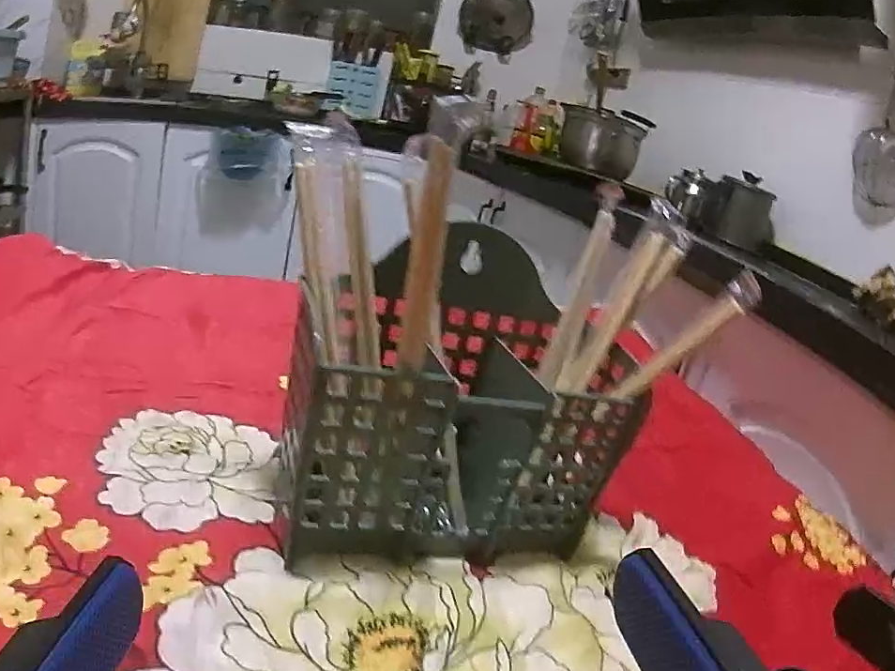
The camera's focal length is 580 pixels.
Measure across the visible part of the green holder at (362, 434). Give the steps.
Physical size ≈ 17.6 cm
Opposite edges: (461, 222), (463, 556)
Apparent size = √((463 - 461)² + (556 - 222)²) = 334 px
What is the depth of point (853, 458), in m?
0.404
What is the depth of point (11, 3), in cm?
128.2
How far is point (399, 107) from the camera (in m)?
1.933
